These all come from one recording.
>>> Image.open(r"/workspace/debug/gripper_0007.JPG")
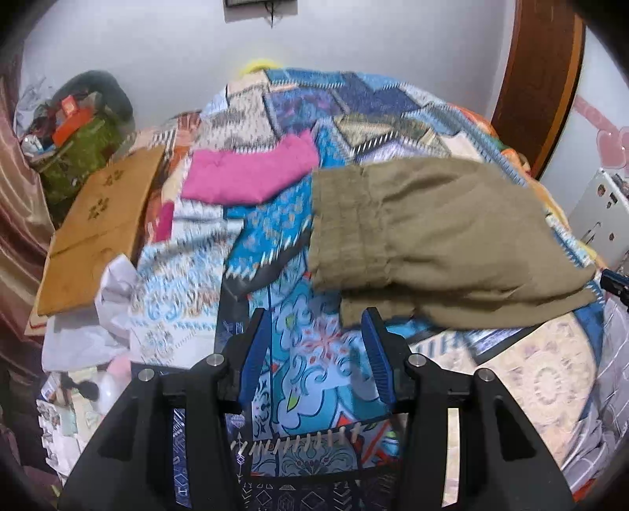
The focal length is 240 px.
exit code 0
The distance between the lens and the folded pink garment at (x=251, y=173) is forty-one centimetres.
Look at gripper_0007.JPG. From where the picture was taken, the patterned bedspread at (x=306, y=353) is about seventeen centimetres away.
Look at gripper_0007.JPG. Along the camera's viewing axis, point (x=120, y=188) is forty-four centimetres out.
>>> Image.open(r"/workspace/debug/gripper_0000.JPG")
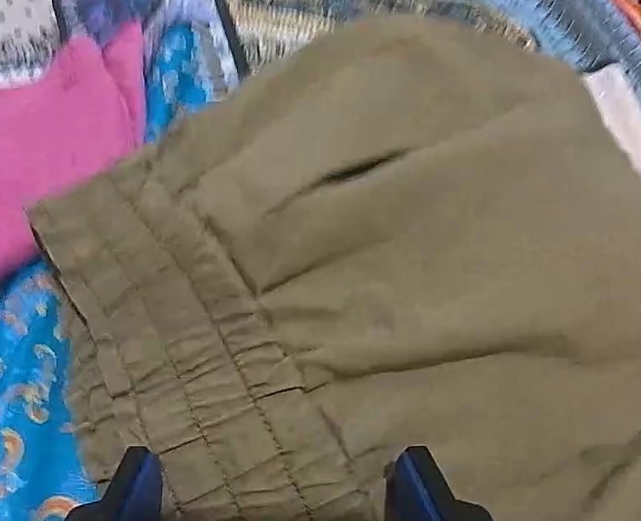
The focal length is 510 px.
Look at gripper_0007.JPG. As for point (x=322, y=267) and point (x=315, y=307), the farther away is point (x=315, y=307).
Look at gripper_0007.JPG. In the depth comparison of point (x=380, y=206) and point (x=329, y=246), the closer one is point (x=329, y=246).
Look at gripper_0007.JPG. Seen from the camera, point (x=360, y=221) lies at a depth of eighteen centimetres.
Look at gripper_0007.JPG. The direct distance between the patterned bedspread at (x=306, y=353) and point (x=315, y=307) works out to four centimetres.
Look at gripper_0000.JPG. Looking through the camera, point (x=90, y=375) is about fourteen centimetres away.
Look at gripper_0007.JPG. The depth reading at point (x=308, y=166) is thirty-six centimetres.
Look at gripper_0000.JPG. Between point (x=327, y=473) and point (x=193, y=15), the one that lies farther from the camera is point (x=193, y=15).
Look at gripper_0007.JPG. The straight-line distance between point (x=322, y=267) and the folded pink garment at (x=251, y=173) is thirty-one centimetres.
